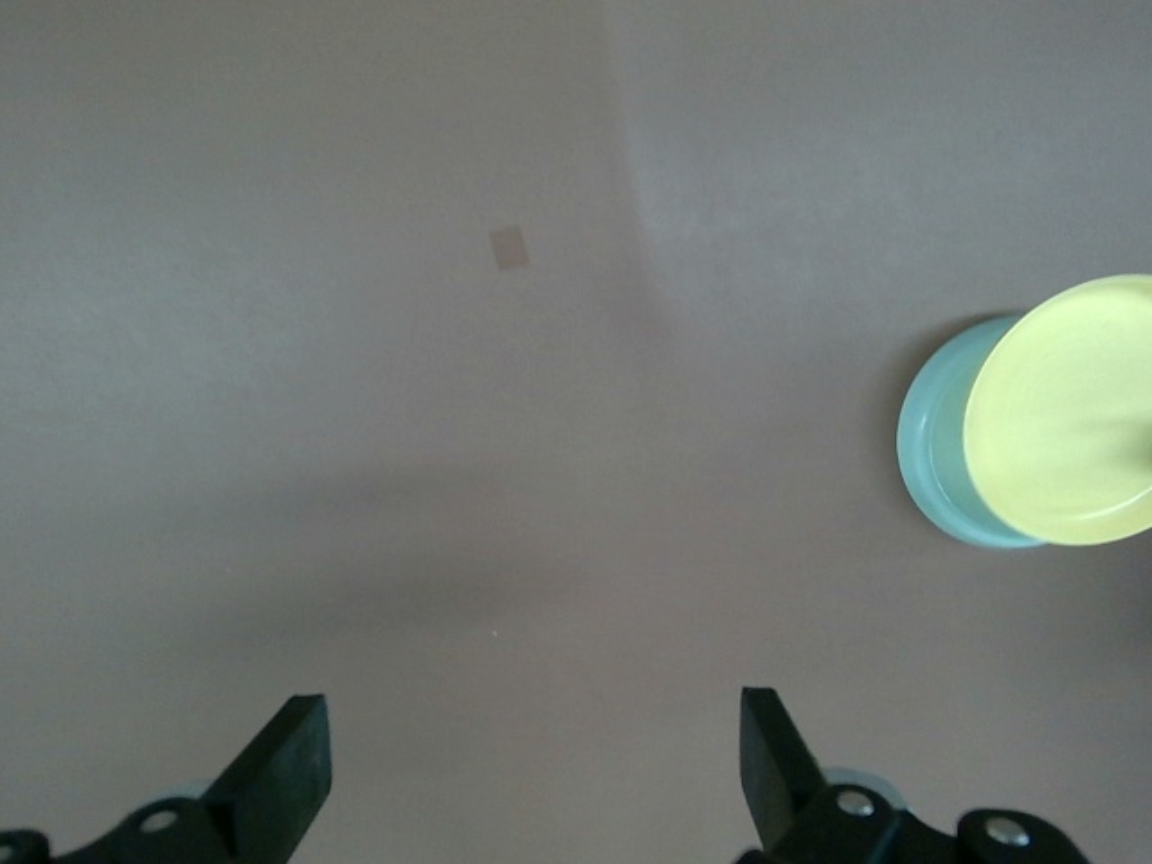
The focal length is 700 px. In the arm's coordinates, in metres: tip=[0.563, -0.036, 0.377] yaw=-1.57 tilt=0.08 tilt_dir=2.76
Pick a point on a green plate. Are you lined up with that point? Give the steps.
Green plate: pixel (927, 450)
Spot straight below the gripper: (582, 442)
Offset right in the picture ≈ 0.256 m
Offset up in the picture ≈ -0.007 m
Picture right, in the arm's axes = (cos(yaw), sin(yaw)) = (cos(-1.57), sin(-1.57)) = (0.001, -1.000)
Picture up, in the arm's axes = (-sin(yaw), cos(yaw)) = (1.000, 0.001)
Move = offset right · picture right + offset up · picture up = 0.256 · (0.001, -1.000) + (-0.007) · (1.000, 0.001) = (-0.007, -0.256) m
Target = tip + move = (0.563, -0.036) + (-0.007, -0.256) = (0.556, -0.292) m
Distance to move = √((-0.007)² + (-0.256)²) = 0.256 m
Lined up (within 0.02 m)? 0.256 ≥ 0.02, so no
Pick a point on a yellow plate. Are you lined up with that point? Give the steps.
Yellow plate: pixel (1071, 414)
Spot straight below the gripper: (582, 442)
Offset right in the picture ≈ 0.324 m
Offset up in the picture ≈ 0.026 m
Picture right, in the arm's axes = (cos(yaw), sin(yaw)) = (cos(-1.57), sin(-1.57)) = (0.001, -1.000)
Picture up, in the arm's axes = (-sin(yaw), cos(yaw)) = (1.000, 0.001)
Move = offset right · picture right + offset up · picture up = 0.324 · (0.001, -1.000) + 0.026 · (1.000, 0.001) = (0.026, -0.324) m
Target = tip + move = (0.563, -0.036) + (0.026, -0.324) = (0.589, -0.360) m
Distance to move = √(0.026² + (-0.324)²) = 0.325 m
Lined up (within 0.02 m)? 0.325 ≥ 0.02, so no
